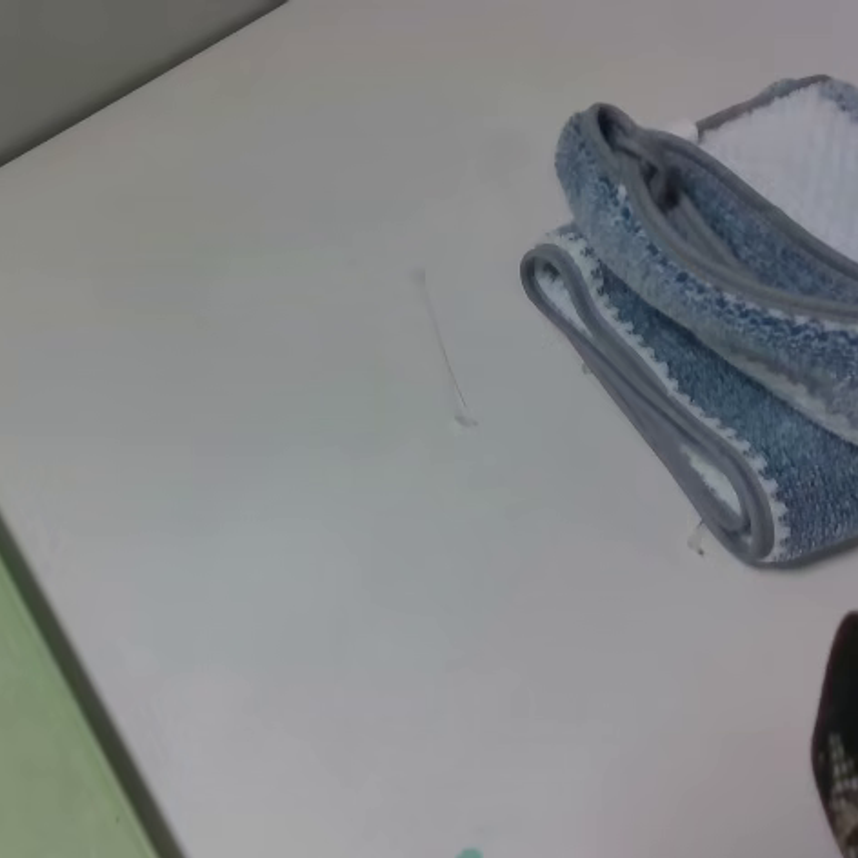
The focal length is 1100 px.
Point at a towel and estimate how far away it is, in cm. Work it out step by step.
Pixel: (715, 280)
Endpoints: (706, 120), (706, 524)
Span in pixels = 524 - 120 = 404 px
Real span ≈ 15.8 cm
Distance = focal length * real span / span in pixels = 1100 * 15.8 / 404 = 43.0 cm
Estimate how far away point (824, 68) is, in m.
0.543
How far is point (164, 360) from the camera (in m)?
0.518
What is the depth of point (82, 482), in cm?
49.2
